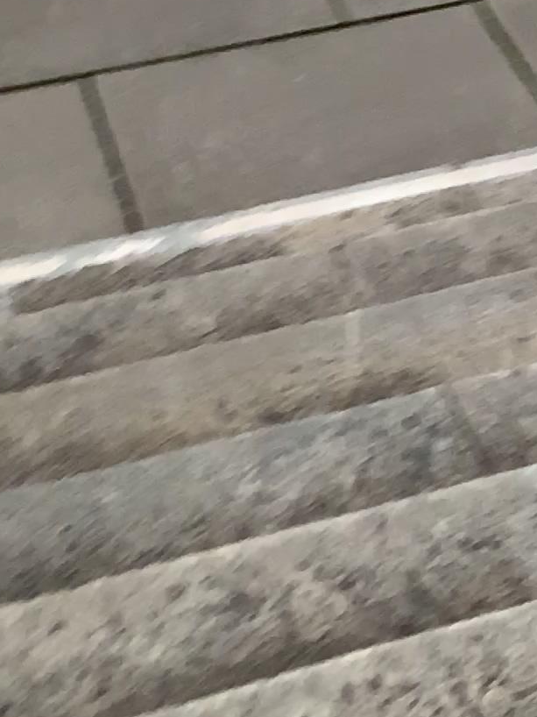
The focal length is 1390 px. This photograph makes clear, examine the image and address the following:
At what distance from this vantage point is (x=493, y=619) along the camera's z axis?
2096mm

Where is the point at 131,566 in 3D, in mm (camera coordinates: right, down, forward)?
(-226, 344, 2391)

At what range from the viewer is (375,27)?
4391 mm

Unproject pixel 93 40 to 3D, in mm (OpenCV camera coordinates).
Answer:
(-559, -1006, 4353)

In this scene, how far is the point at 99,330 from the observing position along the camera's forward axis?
3236mm

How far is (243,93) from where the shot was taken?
4.18m

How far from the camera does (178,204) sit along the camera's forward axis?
3850mm

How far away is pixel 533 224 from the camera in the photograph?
135 inches

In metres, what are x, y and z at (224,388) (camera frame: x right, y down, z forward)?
(-0.09, 0.06, 2.93)

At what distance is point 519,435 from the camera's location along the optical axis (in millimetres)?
2655

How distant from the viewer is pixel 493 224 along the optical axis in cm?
345

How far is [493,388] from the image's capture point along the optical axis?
279 centimetres
